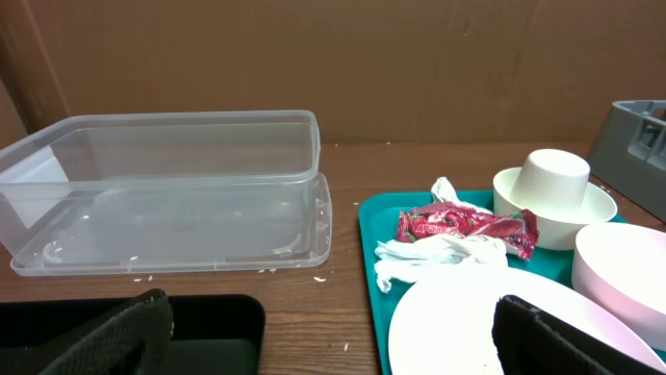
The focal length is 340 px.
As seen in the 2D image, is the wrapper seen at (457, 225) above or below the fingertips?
Above.
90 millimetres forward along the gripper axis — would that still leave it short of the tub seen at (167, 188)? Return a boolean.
True
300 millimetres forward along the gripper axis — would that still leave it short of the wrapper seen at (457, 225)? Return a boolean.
False
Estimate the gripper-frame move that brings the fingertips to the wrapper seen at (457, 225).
Right 12.6 centimetres, then down 11.2 centimetres, then forward 22.1 centimetres.
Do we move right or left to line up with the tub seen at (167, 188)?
Left.
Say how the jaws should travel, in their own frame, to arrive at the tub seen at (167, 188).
Left 14.7 centimetres, then down 5.8 centimetres, then forward 19.6 centimetres.
